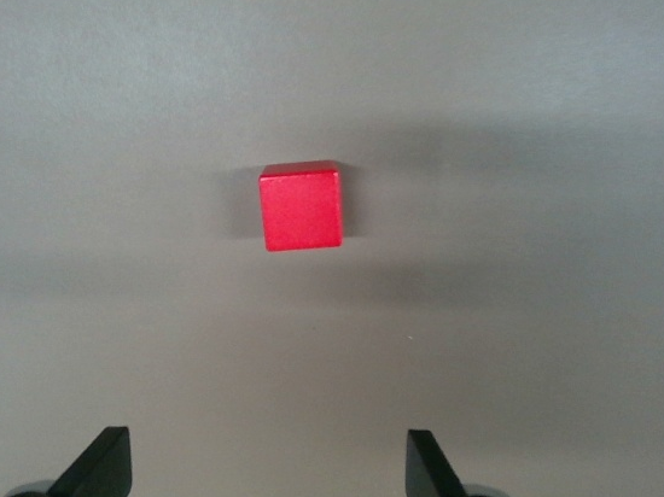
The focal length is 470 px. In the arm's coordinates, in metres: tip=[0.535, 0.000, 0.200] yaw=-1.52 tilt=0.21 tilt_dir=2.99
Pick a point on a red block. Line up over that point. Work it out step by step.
Red block: at (298, 192)
Spot straight below the gripper: (295, 282)
Offset right in the picture ≈ 0.007 m
Offset up in the picture ≈ 0.076 m
Picture right, in the arm's axes = (cos(yaw), sin(yaw)) = (cos(-1.52), sin(-1.52)) = (0.051, -0.999)
Picture up, in the arm's axes = (-sin(yaw), cos(yaw)) = (0.999, 0.051)
Move = offset right * picture right + offset up * picture up = 0.007 * (0.051, -0.999) + 0.076 * (0.999, 0.051) = (0.076, -0.003) m
New position = tip + move = (0.535, 0.000) + (0.076, -0.003) = (0.611, -0.003) m
Distance to move = sqrt(0.076^2 + (-0.003)^2) = 0.076 m
Lined up before the move (within 0.02 m)? 0.076 >= 0.02, so no
